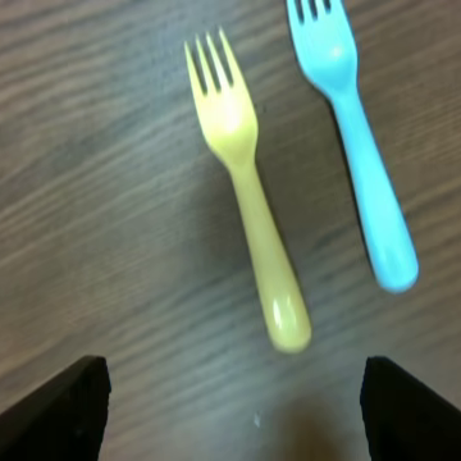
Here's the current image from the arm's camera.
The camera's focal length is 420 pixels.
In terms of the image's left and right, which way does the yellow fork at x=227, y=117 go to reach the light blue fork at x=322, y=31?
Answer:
Right.
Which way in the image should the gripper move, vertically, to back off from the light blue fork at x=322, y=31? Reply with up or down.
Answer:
Down.
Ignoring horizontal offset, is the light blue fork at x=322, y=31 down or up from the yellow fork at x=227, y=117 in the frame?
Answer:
Up.
